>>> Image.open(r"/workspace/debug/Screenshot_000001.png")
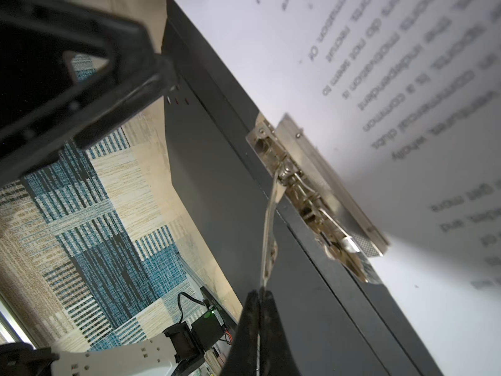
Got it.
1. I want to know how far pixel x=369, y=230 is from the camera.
around 0.092 meters
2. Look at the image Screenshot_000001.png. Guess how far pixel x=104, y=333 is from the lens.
around 0.662 meters
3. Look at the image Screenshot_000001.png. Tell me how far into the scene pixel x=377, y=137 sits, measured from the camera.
around 0.073 meters
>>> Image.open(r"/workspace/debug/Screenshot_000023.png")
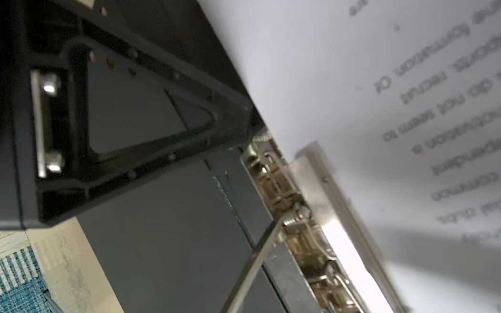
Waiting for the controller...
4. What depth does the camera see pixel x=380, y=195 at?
around 0.106 meters
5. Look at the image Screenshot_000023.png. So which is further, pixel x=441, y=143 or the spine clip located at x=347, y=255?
the spine clip located at x=347, y=255
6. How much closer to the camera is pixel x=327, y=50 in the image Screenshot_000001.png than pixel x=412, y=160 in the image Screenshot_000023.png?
0.023 meters
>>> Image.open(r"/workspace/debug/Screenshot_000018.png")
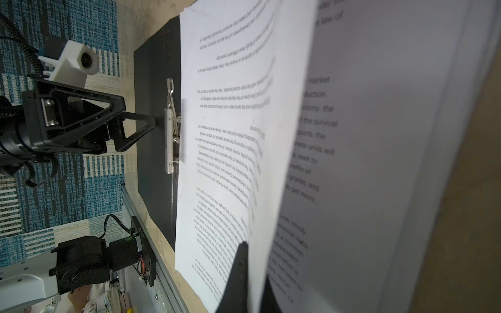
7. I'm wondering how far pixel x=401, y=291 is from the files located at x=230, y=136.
around 0.131 meters
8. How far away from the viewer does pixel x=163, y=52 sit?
around 0.251 meters
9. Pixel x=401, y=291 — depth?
around 0.075 meters
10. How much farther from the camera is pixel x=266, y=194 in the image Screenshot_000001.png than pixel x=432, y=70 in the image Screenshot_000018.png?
0.086 meters
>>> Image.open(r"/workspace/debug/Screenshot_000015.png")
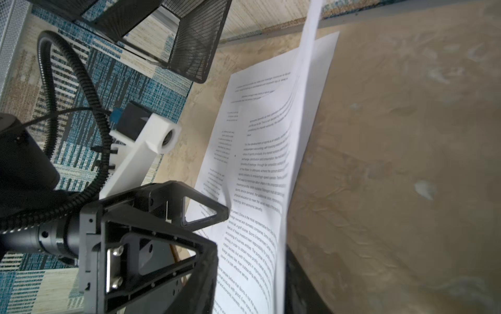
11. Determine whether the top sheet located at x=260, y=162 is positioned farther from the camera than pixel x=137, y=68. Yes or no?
no
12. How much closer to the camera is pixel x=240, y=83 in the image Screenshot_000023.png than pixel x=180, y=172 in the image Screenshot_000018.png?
0.104 meters
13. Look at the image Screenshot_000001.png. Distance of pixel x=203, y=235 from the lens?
around 0.338 meters
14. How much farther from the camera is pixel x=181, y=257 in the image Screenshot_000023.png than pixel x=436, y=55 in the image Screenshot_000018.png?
0.134 meters
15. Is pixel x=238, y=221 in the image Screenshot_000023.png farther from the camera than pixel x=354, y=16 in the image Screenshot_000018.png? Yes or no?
yes
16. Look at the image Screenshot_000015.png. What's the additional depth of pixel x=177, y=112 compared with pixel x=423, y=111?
around 0.501 meters
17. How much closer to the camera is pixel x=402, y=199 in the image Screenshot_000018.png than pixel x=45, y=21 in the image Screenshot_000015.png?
0.333 meters
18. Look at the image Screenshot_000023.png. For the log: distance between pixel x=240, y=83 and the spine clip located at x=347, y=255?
around 0.073 meters
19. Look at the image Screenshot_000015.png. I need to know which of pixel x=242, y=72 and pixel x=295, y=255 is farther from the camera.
pixel x=242, y=72
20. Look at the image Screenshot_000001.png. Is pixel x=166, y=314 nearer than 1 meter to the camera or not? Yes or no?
yes
